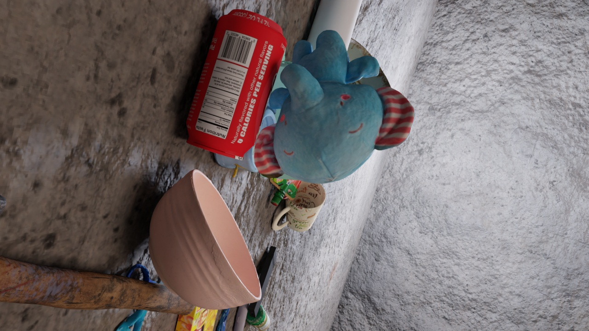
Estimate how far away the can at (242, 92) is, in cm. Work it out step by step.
Edges: (258, 14), (213, 153)
True size across the line of sight ≈ 15.3 cm
Apparent size = √((258 − 213)² + (153 − 14)²) = 146 px
Focal length ≈ 420 px
Distance from the camera = focal length × true size / apparent size = 420 × 15.3 / 146 = 44.0 cm
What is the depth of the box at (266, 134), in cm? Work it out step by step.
Edges: (283, 61), (276, 177)
True size across the line of sight ≈ 17.4 cm
Apparent size = √((283 − 276)² + (177 − 61)²) = 116 px
Distance from the camera = focal length × true size / apparent size = 420 × 17.4 / 116 = 63.0 cm
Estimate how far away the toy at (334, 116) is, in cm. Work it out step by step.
Edges: (258, 134), (409, 133)
True size across the line of sight ≈ 16.3 cm
Apparent size = √((409 − 258)² + (134 − 133)²) = 151 px
Distance from the camera = focal length × true size / apparent size = 420 × 16.3 / 151 = 45.3 cm
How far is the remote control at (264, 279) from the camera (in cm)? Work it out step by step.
Edges: (271, 246), (249, 314)
True size across the line of sight ≈ 14.4 cm
Apparent size = √((271 − 249)² + (314 − 246)²) = 71 px
Distance from the camera = focal length × true size / apparent size = 420 × 14.4 / 71 = 85.2 cm
